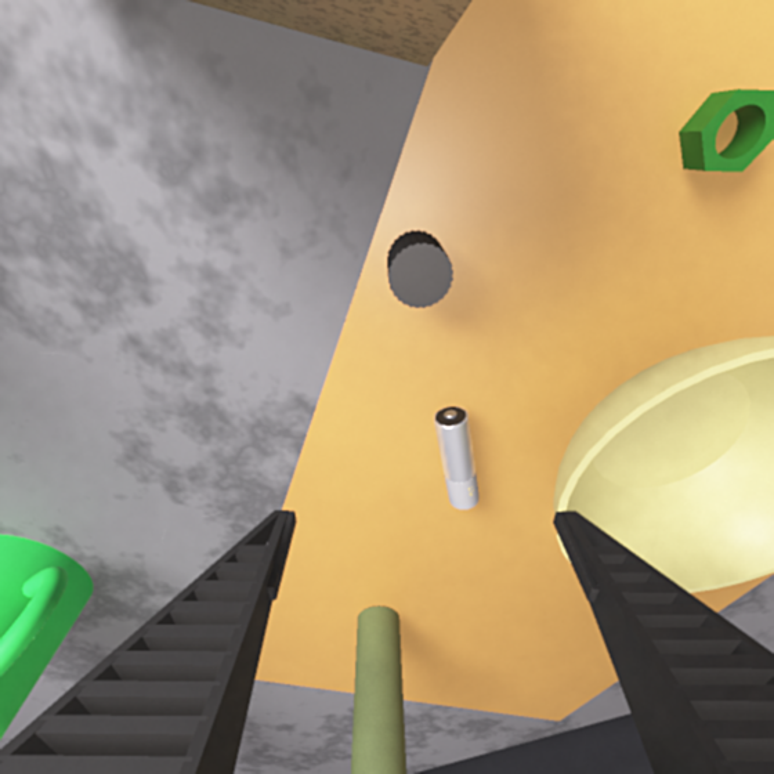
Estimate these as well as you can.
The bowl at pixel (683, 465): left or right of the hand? Should be right.
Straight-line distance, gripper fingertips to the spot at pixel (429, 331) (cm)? About 6.9 cm.
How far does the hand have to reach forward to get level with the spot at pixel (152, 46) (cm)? 5.7 cm along the approach axis.
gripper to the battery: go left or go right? Right, as far as I can tell.
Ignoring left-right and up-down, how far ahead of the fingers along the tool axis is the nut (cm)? 5.7 cm more.
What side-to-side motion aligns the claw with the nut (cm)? About 9.3 cm to the right.
